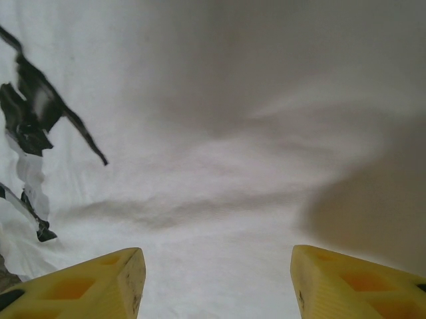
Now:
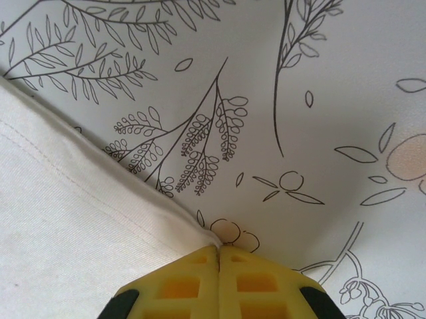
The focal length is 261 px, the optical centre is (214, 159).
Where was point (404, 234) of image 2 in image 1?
out of view
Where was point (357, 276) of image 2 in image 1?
out of view
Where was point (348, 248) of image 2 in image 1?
out of view
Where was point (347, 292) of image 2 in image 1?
out of view
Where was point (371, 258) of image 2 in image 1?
out of view
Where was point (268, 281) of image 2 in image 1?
on the gripper
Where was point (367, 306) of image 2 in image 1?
out of view
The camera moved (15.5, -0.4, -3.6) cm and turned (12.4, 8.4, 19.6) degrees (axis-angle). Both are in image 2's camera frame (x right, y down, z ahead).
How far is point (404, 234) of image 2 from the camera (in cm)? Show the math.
In image 1: out of view, so can't triangulate
Estimated depth ≈ 7.1 cm
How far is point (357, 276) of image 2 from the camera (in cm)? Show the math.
In image 1: out of view, so can't triangulate
Estimated depth ≈ 8.1 cm
